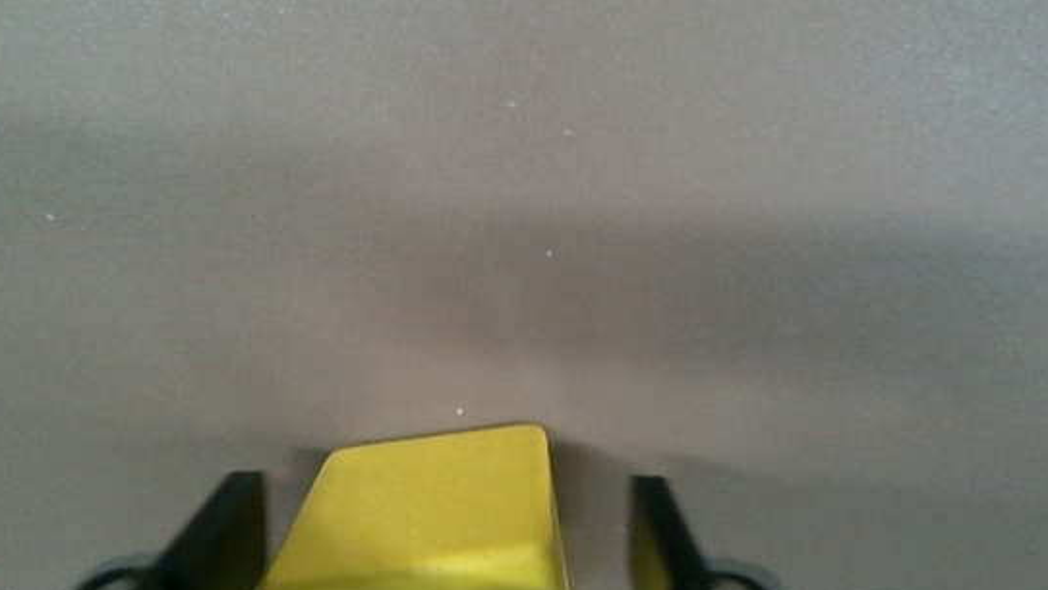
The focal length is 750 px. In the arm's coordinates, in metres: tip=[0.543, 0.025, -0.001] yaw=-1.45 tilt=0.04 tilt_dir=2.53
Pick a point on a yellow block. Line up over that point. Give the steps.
Yellow block: pixel (414, 579)
Spot straight below the gripper: (454, 505)
Error right in the image: about -0.003 m
Error up in the image: about 0.010 m, ignoring height (the point only appears below the landing spot because of the viewpoint)
Image right, in the arm's axes = (cos(yaw), sin(yaw)) = (cos(-1.45), sin(-1.45)) = (0.121, -0.993)
Image up, in the arm's axes = (-sin(yaw), cos(yaw)) = (0.993, 0.121)
Move = error right * image right + error up * image up = -0.003 * (0.121, -0.993) + 0.010 * (0.993, 0.121) = (0.010, 0.004) m
New position = tip + move = (0.543, 0.025) + (0.010, 0.004) = (0.553, 0.029) m
Length of the move = sqrt(0.010^2 + 0.004^2) = 0.011 m
Lined up to begin with (within 0.02 m)? 0.011 < 0.02, so yes
